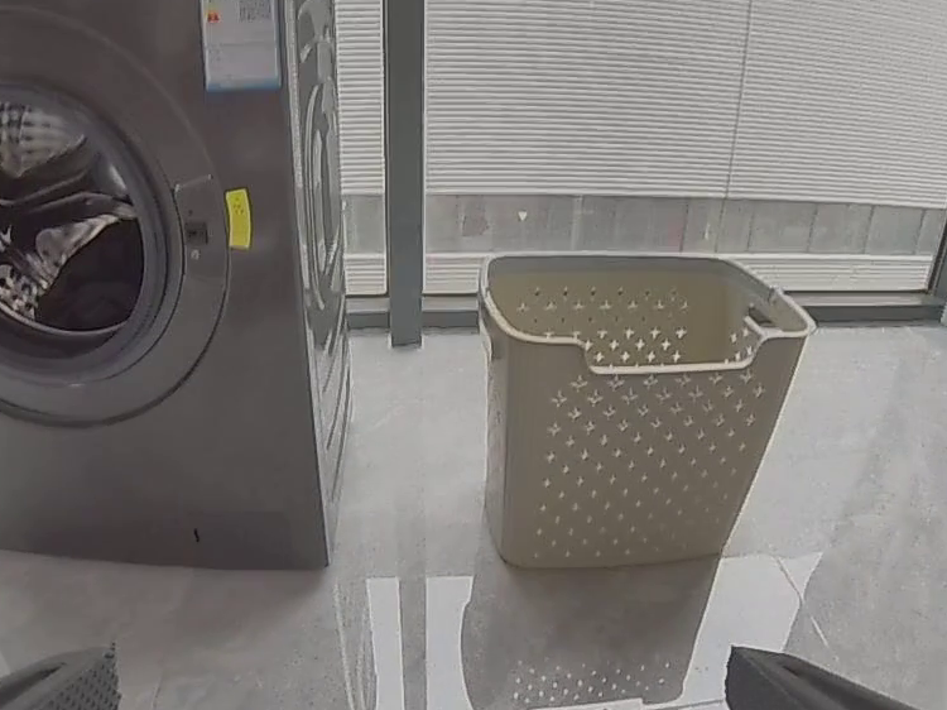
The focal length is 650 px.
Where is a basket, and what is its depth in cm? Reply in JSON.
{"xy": [595, 430], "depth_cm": 70.9}
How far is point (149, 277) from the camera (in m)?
0.625
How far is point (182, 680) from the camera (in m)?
0.662
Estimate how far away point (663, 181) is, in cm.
136.2
